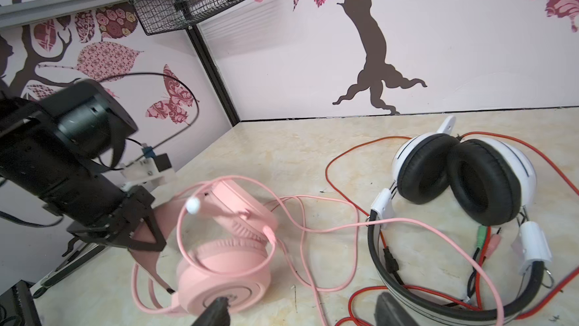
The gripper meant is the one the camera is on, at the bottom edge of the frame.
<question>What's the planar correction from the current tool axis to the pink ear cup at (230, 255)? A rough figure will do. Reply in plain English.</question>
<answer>The sideways and vertical offset from the gripper's axis to the pink ear cup at (230, 255) is 7 centimeters left and 8 centimeters down.</answer>
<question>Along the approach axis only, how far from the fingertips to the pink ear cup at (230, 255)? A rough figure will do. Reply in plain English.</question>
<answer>Projected onto the approach axis, the distance from the fingertips to the pink ear cup at (230, 255) comes to 11 centimeters.</answer>
